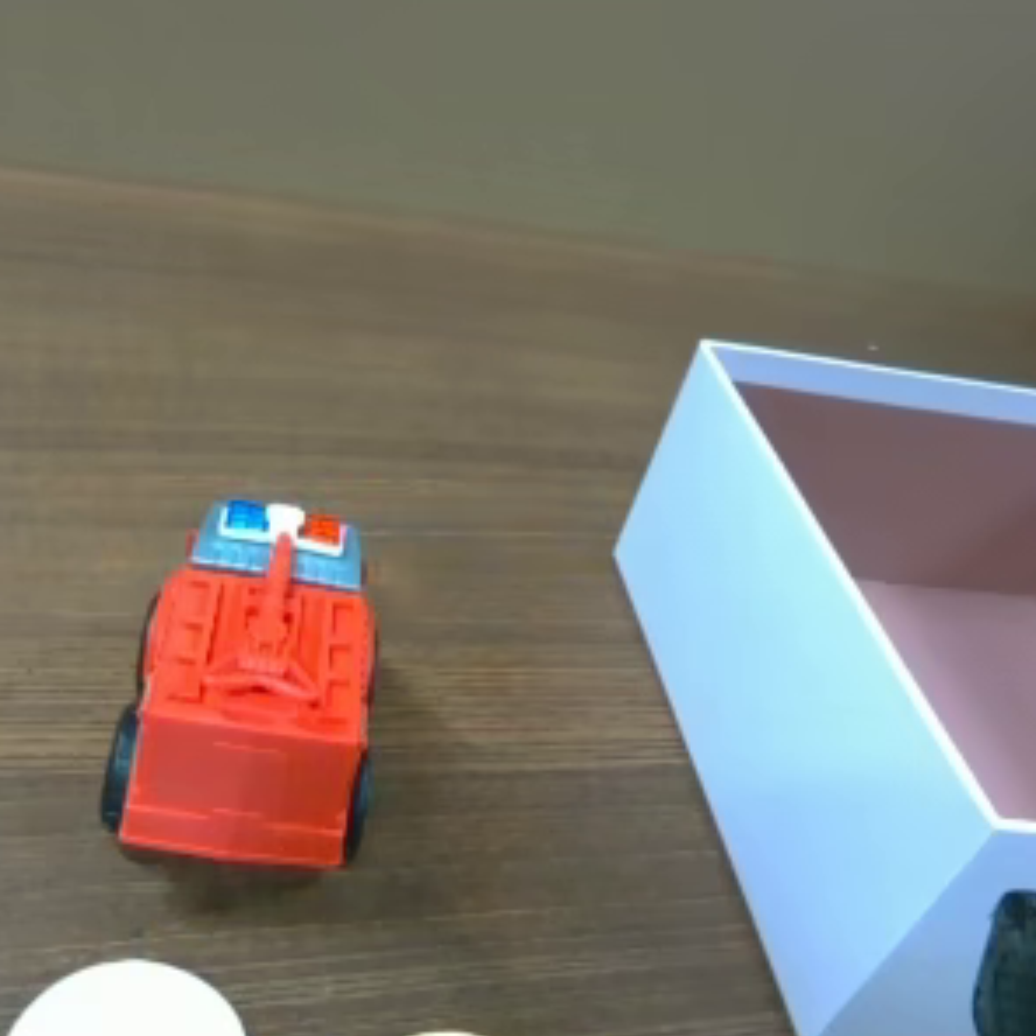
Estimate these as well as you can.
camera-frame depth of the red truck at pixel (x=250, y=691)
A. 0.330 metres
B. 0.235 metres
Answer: B.
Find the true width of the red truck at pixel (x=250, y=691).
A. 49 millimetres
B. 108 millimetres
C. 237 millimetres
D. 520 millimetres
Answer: A.
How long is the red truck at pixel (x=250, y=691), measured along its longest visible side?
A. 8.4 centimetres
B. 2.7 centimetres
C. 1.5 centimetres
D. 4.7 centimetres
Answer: A.
